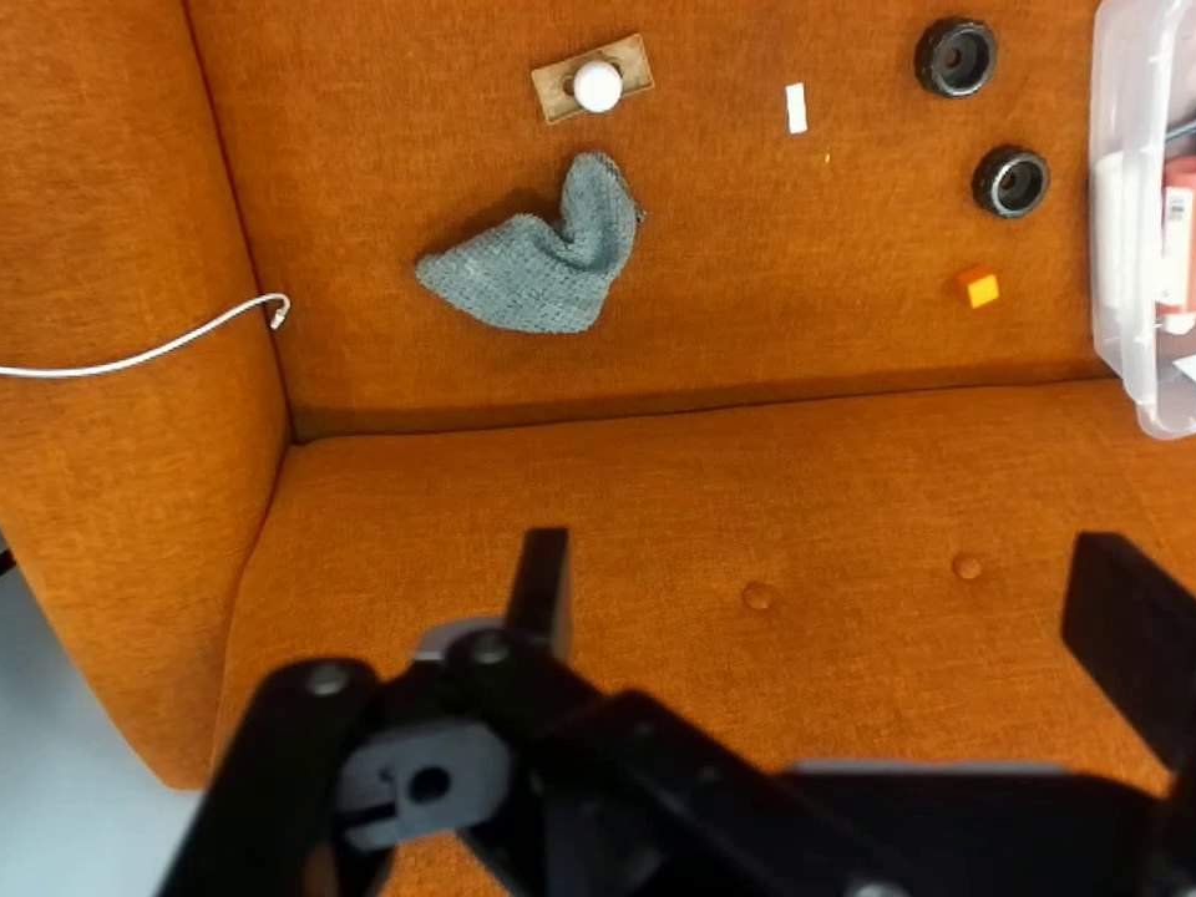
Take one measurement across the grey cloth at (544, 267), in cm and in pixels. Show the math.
Actual size ~ 16.3 cm
Endpoints: (471, 316), (637, 206)
Size in pixels = sqrt((637 - 471)**2 + (316 - 206)**2) = 199 px
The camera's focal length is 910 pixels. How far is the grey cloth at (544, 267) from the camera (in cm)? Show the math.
Distance from the camera = focal length * actual size / size in pixels = 910 * 16.3 / 199 = 74.5 cm
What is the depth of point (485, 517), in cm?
76.2
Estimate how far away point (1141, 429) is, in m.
0.85
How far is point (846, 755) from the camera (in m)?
0.60
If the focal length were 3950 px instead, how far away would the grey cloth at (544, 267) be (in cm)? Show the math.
Distance from the camera = focal length * actual size / size in pixels = 3950 * 16.3 / 199 = 323.5 cm
